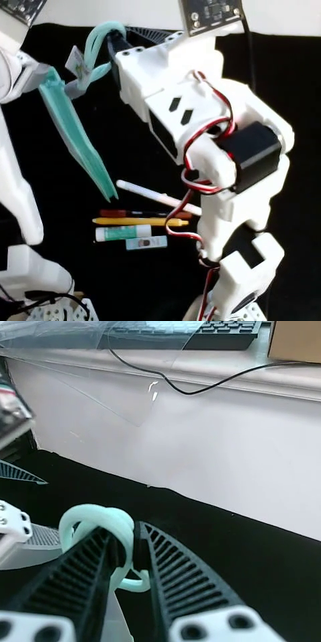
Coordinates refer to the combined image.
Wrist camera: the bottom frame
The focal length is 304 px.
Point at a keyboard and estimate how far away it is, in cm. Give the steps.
Location: (198, 332)
Endpoints: (110, 335), (257, 335)
Apparent size = 257 − 110 = 147 px
True size ≈ 20.1 cm
Depth = focal length × true size / apparent size = 304 × 20.1 / 147 = 41.6 cm
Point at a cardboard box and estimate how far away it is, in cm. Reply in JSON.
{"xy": [312, 339], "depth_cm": 30.1}
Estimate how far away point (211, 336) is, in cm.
38.5
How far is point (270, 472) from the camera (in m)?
0.458
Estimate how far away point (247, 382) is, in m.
0.373
